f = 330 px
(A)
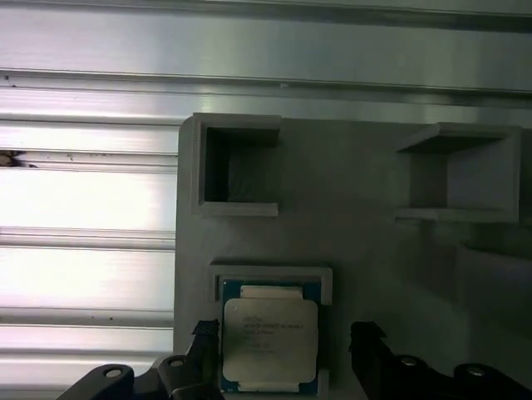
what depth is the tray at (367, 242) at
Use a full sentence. The tray at (367, 242) lies at roughly 16.3 cm from the camera.
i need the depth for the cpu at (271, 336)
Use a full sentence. From where the picture was taken, the cpu at (271, 336) is about 14.7 cm away.
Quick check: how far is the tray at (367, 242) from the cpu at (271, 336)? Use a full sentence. The actual distance between the tray at (367, 242) and the cpu at (271, 336) is close to 6.4 cm.
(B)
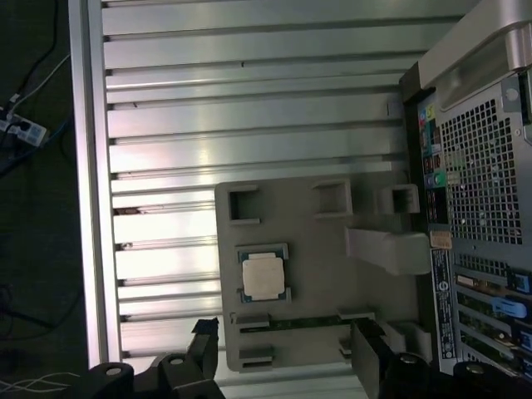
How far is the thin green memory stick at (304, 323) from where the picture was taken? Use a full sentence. Relative to the camera, the thin green memory stick at (304, 323) sits at a depth of 35.5 cm.
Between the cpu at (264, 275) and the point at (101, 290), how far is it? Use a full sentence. distance from the point at (101, 290) to the cpu at (264, 275) is roughly 18.3 cm
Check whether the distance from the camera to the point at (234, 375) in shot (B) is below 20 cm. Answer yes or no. No
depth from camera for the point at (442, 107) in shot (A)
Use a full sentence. Along the camera's viewing axis, the point at (442, 107) in shot (A) is 16.9 cm out.
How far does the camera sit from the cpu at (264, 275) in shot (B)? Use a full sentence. The cpu at (264, 275) in shot (B) has a depth from the camera of 34.6 cm.
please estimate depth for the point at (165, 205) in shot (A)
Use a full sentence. From the look of it, the point at (165, 205) in shot (A) is 16.7 cm from the camera.
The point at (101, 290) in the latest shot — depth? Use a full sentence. The point at (101, 290) in the latest shot lies at roughly 36.3 cm from the camera.
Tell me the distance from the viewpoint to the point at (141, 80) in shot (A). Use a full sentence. The camera sees the point at (141, 80) in shot (A) at a depth of 16.6 cm.
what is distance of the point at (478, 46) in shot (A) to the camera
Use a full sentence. The range from the camera to the point at (478, 46) in shot (A) is 16.9 cm.
